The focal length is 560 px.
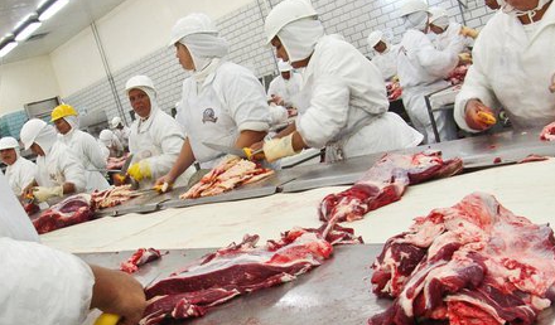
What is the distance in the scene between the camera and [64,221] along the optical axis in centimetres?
491

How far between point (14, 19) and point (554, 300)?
1365 cm

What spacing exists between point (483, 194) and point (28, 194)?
737 cm

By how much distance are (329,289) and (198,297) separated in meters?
0.44

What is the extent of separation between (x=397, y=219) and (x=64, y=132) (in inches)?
277

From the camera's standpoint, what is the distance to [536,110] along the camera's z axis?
11.2 ft

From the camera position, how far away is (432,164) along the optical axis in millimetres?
2730

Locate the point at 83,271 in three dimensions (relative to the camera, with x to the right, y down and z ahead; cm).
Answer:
(-50, 28, 142)

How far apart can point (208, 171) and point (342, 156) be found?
112 cm

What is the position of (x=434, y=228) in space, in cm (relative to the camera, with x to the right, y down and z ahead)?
(44, 19, 162)

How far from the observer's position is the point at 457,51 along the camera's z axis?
27.0 ft

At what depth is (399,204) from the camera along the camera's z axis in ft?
8.12

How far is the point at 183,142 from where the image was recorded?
234 inches

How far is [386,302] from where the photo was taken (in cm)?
148

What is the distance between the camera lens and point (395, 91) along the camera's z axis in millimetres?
9291

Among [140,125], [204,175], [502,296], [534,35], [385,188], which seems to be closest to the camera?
[502,296]

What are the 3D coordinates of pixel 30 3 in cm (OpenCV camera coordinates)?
(-535, -346, 1166)

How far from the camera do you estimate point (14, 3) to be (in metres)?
11.3

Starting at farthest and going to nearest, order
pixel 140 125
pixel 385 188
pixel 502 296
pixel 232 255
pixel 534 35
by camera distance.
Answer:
pixel 140 125 > pixel 534 35 > pixel 385 188 > pixel 232 255 > pixel 502 296

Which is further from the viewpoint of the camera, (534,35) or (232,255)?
(534,35)

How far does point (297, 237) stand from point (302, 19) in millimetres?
2489

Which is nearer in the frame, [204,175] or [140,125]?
[204,175]

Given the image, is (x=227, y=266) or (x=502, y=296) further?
(x=227, y=266)
